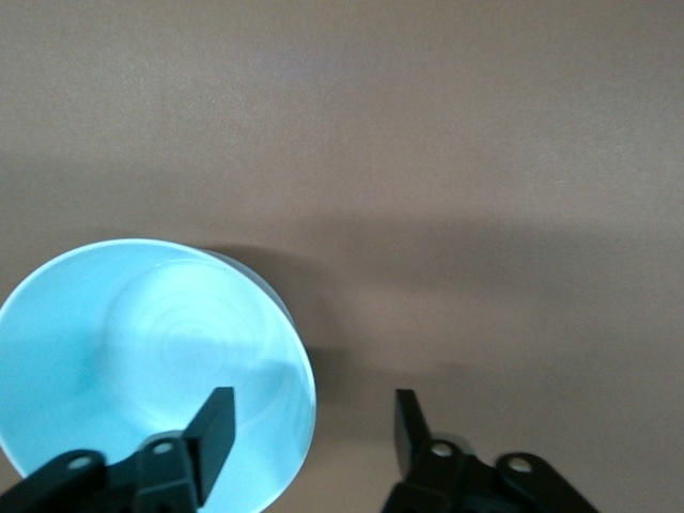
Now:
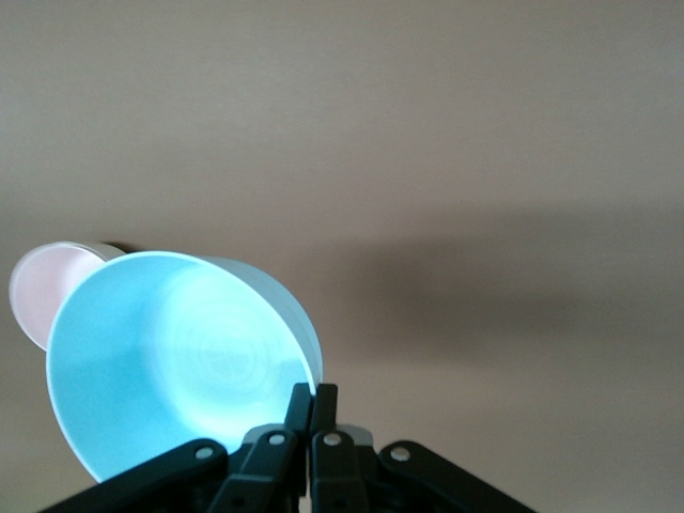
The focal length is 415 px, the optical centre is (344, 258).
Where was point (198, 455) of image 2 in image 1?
on the gripper
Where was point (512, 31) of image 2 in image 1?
[223, 27]
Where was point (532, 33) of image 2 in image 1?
[262, 39]
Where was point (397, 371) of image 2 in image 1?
out of view
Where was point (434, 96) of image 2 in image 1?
[66, 128]
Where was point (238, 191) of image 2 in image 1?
out of view
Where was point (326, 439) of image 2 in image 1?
on the gripper
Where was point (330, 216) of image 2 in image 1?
out of view
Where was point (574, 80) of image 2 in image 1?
[337, 146]
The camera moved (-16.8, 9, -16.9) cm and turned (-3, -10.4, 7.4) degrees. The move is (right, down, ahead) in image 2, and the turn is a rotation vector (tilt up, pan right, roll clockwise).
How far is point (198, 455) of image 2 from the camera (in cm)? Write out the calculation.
In image 1: it moves with the camera, so can't triangulate
Depth by eye: about 10.8 cm
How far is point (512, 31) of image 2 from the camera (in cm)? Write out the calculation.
In image 1: (223, 27)
Lens distortion: small
With the camera's turn undone = (223, 27) rotated by (3, 10.4, -7.4) degrees = (270, 21)
Disparity in x = 270 - 512 = -242 px
Pixels from centre = 270 - 344 = -74 px
Depth = (focal length * move right - pixels from centre * move ahead) / disparity = (415 * (-16.8) - (-74) * (-16.9)) / (-242) = (-6972 - 1250.6) / (-242) = -8222.6 / (-242) = 34.0 cm
